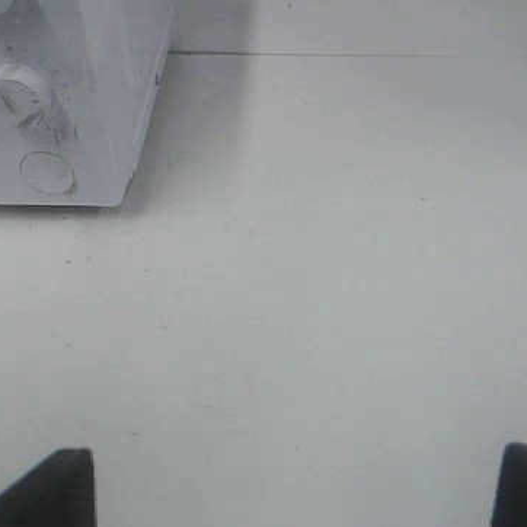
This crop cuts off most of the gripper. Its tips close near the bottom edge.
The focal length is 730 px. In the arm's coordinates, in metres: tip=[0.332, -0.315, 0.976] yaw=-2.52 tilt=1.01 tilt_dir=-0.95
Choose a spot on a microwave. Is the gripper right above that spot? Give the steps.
Microwave: at (6, 98)
Going straight down, the gripper lands: below the picture
Error right in the picture ≈ -0.167 m
Error up in the picture ≈ 0.320 m
Picture right, in the arm's axes = (cos(yaw), sin(yaw)) = (cos(-2.52), sin(-2.52)) = (-0.813, -0.582)
Picture up, in the arm's axes = (-sin(yaw), cos(yaw)) = (0.582, -0.813)
Move = error right × picture right + error up × picture up = -0.167 × (-0.813, -0.582) + 0.320 × (0.582, -0.813) = (0.322, -0.163) m
Target = tip + move = (0.332, -0.315) + (0.322, -0.163) = (0.654, -0.478) m
Distance to move = √(0.322² + (-0.163)²) = 0.361 m
Lined up (within 0.02 m)? 0.361 ≥ 0.02, so no
